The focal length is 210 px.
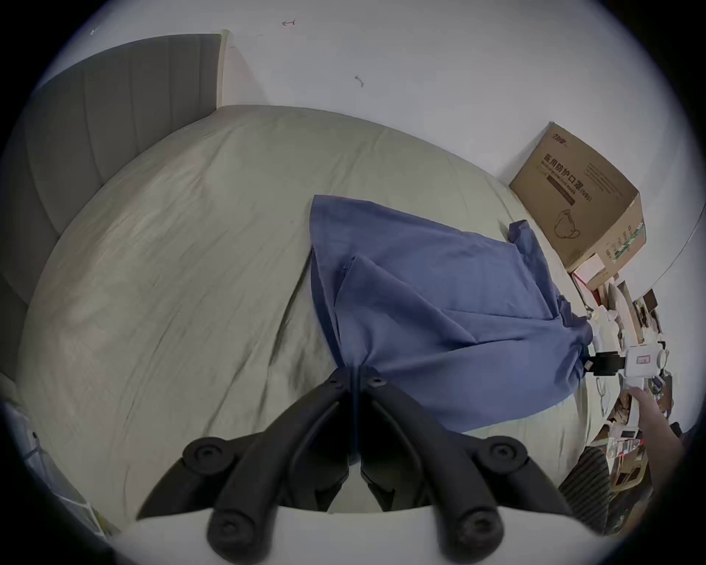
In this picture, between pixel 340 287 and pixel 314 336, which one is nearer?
pixel 314 336

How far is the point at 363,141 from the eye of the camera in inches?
19.82

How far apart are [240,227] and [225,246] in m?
0.03

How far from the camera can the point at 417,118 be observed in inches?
26.98

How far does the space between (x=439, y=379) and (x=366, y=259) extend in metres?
0.15

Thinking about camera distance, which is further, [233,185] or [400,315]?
[233,185]

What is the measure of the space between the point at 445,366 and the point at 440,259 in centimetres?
15.1

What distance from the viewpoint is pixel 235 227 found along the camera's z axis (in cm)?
22.5

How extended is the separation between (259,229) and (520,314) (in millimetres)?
405

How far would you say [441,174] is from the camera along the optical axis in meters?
0.52

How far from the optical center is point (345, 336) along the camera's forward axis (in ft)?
0.62

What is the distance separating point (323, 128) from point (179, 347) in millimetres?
641

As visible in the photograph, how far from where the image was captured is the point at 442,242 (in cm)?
29.9

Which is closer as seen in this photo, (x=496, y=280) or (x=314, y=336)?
(x=314, y=336)

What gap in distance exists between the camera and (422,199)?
14.89 inches

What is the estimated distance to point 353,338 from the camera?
0.19 metres

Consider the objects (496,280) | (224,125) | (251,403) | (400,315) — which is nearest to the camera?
(251,403)

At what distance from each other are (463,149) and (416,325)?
3.286 feet

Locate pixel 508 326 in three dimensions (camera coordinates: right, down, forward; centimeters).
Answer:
(22.1, 6.2, 24.1)

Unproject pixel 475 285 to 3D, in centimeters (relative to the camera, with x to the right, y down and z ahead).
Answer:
(18.0, 0.3, 27.4)

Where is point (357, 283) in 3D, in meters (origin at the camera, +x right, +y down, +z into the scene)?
(0.004, -0.001, 0.215)

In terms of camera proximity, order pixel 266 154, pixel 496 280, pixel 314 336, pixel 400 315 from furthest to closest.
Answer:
pixel 266 154 > pixel 496 280 > pixel 400 315 > pixel 314 336

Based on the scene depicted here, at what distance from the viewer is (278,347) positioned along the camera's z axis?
16.8 centimetres
